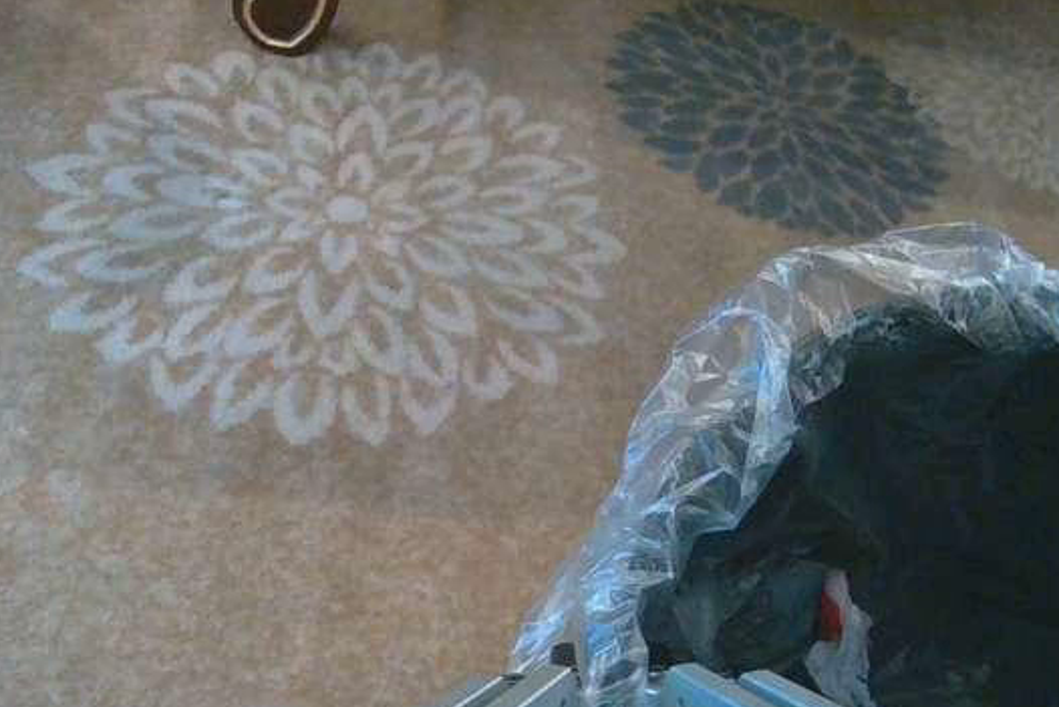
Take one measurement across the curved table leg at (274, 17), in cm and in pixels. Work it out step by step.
Actual size ≈ 8.7 cm
Edge pixels: (234, 17), (333, 17)
Size in pixels = 333 − 234 = 99 px
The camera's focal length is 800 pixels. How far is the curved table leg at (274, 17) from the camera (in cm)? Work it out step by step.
Depth = focal length × actual size ÷ size in pixels = 800 × 8.7 ÷ 99 = 70.3 cm
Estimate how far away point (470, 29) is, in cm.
79.6
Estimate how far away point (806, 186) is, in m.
0.778
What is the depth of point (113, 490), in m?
0.488
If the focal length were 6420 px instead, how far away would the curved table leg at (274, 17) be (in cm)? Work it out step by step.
Depth = focal length × actual size ÷ size in pixels = 6420 × 8.7 ÷ 99 = 564.2 cm
